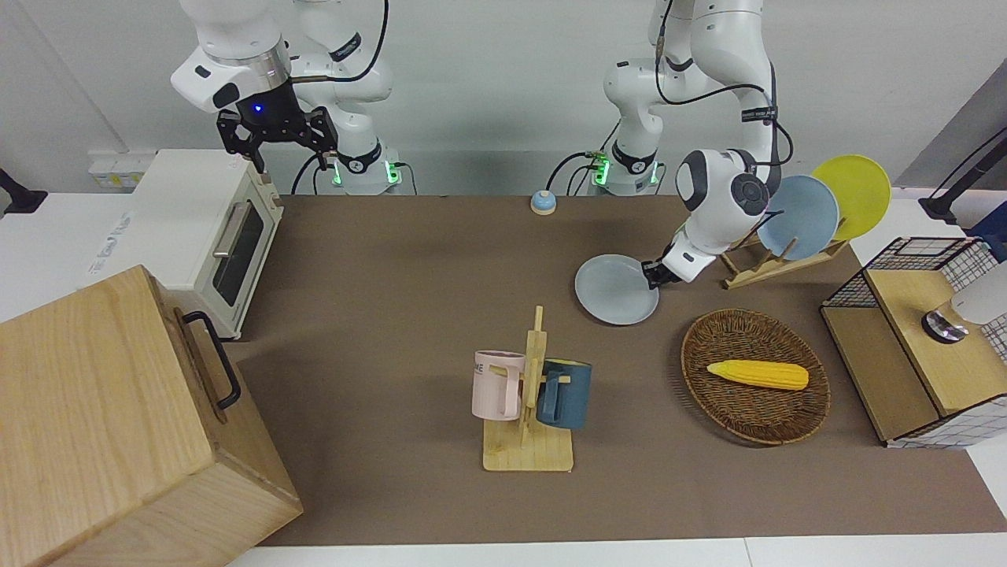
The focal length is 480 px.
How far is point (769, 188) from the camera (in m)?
0.84
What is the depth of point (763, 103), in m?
0.83
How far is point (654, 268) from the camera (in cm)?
97.3
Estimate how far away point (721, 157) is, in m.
0.83
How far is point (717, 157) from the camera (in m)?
0.82
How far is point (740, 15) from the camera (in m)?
0.77
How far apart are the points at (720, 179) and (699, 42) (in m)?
0.24
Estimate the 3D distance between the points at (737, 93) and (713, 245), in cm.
28.0
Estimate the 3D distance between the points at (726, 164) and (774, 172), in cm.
10.3
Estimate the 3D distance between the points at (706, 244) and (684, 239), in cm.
4.3
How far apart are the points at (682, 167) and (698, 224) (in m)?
0.11
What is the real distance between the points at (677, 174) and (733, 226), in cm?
15.2
